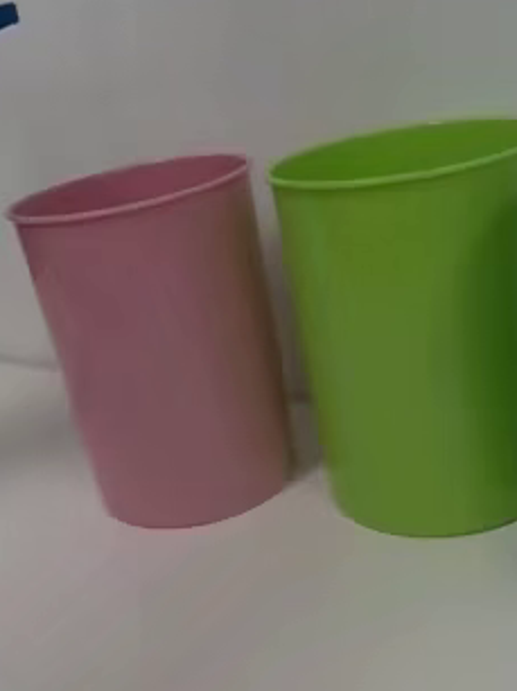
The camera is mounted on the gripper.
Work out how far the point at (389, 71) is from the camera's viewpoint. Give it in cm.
57.0 cm.
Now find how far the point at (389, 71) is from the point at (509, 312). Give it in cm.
18.9 cm.
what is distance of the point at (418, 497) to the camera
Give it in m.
0.511 m.
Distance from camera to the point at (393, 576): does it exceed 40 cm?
Yes.
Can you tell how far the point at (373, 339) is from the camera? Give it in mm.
478 mm.
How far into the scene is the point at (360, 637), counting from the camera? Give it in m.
0.449 m.
